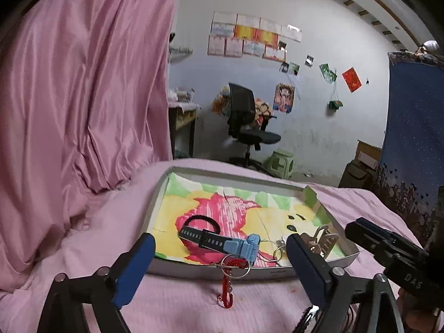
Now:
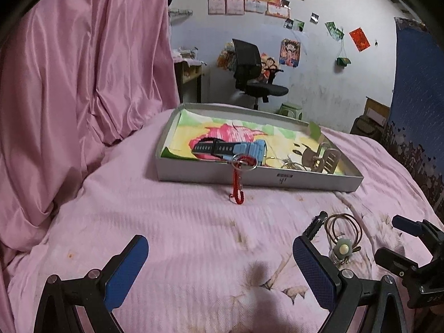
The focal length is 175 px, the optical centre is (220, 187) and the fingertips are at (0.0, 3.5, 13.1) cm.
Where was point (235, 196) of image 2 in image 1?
[224, 300]
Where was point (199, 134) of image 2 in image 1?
[187, 208]
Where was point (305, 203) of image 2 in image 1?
[297, 295]
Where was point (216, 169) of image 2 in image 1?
[204, 270]
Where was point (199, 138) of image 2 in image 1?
[187, 215]
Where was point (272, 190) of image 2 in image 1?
[263, 284]
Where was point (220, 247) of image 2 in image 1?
out of view
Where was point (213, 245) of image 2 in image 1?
out of view
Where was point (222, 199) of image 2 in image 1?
[210, 301]
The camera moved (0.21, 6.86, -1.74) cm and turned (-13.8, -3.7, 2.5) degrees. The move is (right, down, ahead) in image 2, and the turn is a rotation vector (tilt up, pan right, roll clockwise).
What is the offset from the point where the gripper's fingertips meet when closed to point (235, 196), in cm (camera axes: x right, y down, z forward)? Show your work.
Same point in image 1: (224, 300)
Lens distortion: too large to triangulate
Depth by eye ≈ 19.7 cm
Right of the camera = (x - centre x) · depth / focal length = (235 - 220) · 19.7 / 175 = 1.7 cm
Down from the camera = (y - centre y) · depth / focal length = (196 - 187) · 19.7 / 175 = 1.0 cm
Offset = (right, down, depth) - fingertips = (1.7, 1.0, 19.7) - (0.0, 3.5, 13.1) = (1.7, -2.5, 6.6) cm
Is that point where the fingertips would close? no
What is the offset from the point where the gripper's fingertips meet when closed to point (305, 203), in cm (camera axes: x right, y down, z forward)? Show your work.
Same point in image 1: (297, 295)
Lens distortion: too large to triangulate
Depth by eye ≈ 21.9 cm
Right of the camera ≈ 11.7 cm
Down from the camera ≈ 2.3 cm
Offset = (right, down, depth) - fingertips = (11.7, 2.3, 21.9) - (0.0, 3.5, 13.1) = (11.7, -1.2, 8.8) cm
Is that point where the fingertips would close? no
